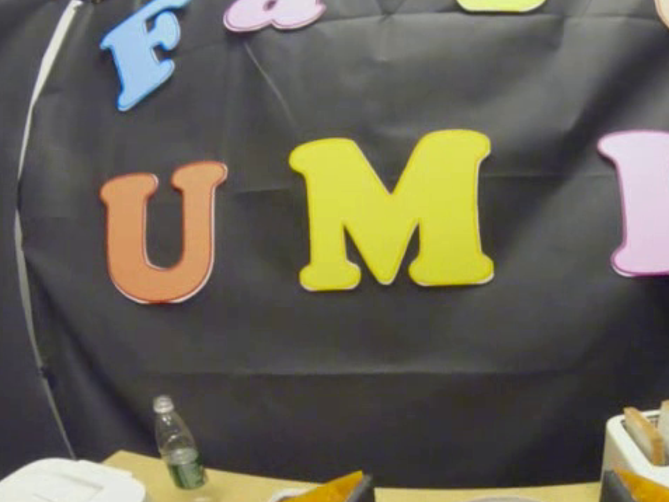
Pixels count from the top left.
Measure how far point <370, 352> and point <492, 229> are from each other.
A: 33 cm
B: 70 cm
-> A
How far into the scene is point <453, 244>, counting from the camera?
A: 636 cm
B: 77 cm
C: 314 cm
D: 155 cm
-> B
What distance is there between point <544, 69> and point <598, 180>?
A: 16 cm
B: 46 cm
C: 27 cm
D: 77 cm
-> C
